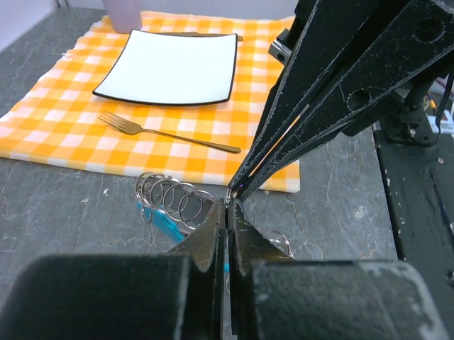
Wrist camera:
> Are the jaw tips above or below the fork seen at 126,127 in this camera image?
below
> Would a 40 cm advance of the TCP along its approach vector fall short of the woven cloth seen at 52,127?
no
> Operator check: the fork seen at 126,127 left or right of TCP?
left
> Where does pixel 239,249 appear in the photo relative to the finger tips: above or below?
below
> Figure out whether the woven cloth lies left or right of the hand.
left
